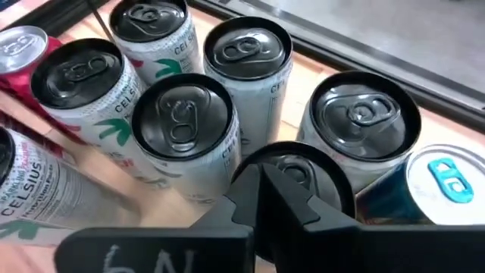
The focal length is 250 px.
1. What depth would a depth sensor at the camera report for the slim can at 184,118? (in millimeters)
127
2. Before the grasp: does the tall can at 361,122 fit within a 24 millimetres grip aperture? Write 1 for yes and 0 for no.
0
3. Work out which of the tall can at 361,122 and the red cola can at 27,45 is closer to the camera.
tall can
